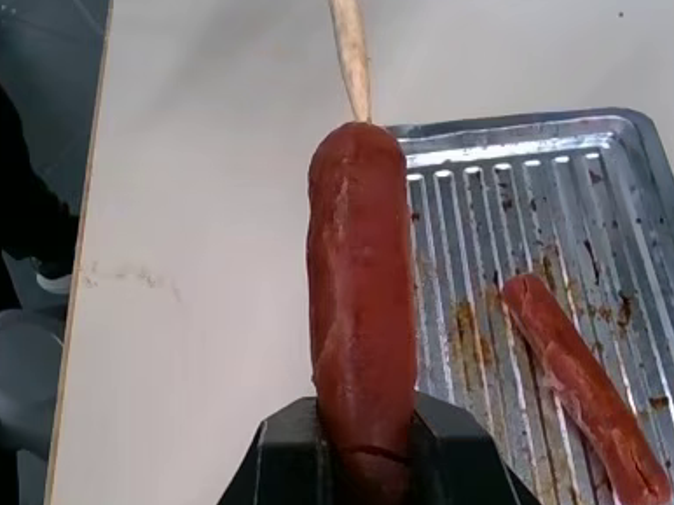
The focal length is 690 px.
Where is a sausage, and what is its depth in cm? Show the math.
Pixel: (584, 385)
Opposite edges: (563, 406), (608, 379)
Span in the image = √((608 − 563)² + (406 − 379)²) = 52 px
Physical span ≈ 1.7 cm
Depth = focal length × physical span / span in the image = 690 × 1.7 / 52 = 22.6 cm
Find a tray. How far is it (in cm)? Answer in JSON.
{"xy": [559, 196], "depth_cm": 27.6}
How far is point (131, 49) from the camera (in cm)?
36.8
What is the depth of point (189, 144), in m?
0.331
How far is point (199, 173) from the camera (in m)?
0.322
